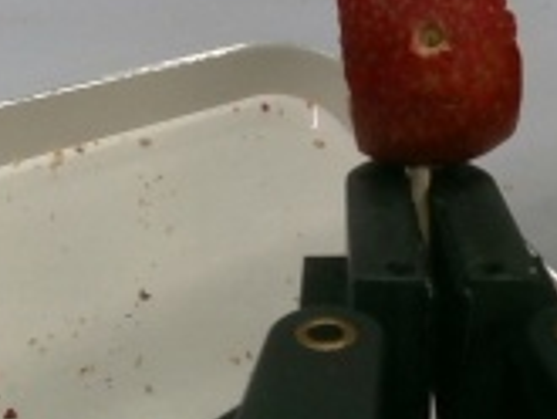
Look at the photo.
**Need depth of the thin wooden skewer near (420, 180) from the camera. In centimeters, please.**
Estimated at 8.7 centimeters.

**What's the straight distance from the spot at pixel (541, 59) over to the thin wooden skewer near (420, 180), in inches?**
roughly 9.8 inches

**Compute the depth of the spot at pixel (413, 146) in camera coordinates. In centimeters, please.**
About 8.3 centimeters from the camera.

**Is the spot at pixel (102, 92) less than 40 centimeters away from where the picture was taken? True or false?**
true

